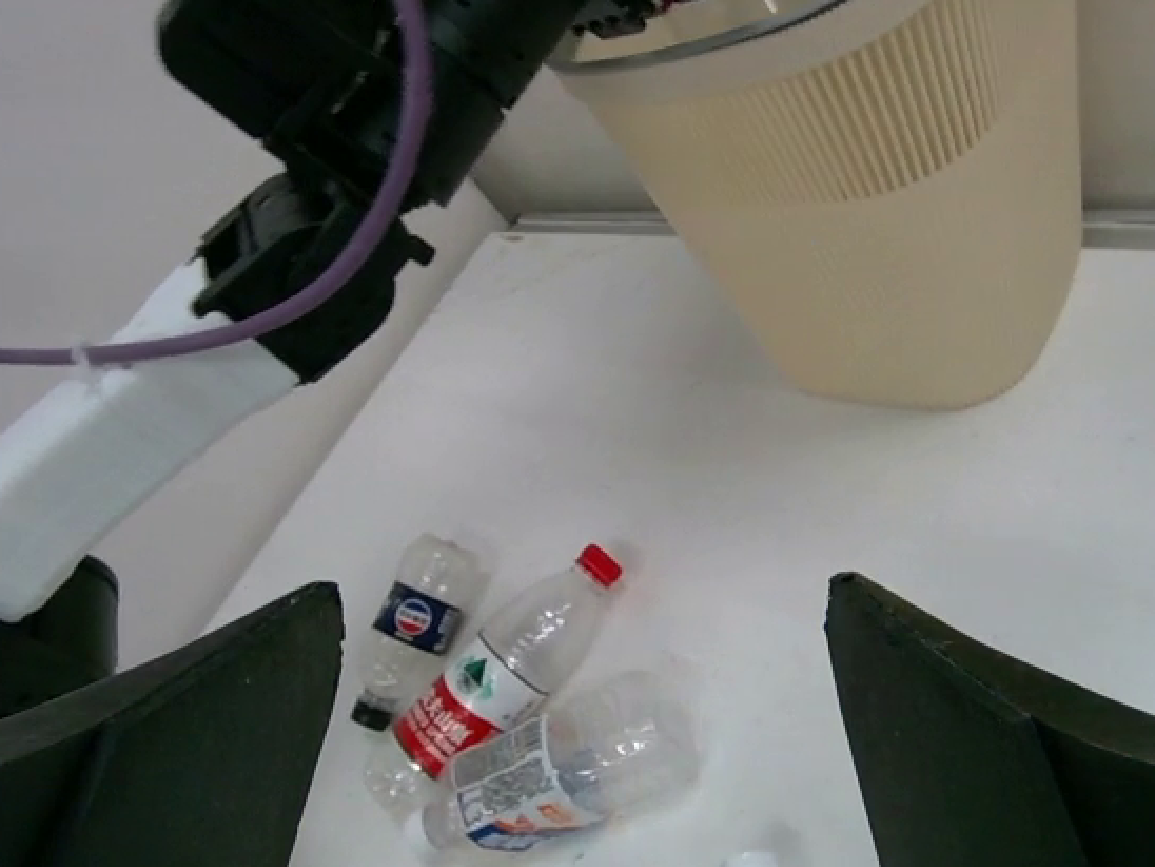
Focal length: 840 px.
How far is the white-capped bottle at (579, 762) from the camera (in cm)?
54.7
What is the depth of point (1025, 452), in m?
0.510
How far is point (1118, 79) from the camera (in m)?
0.513
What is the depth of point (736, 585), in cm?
56.4
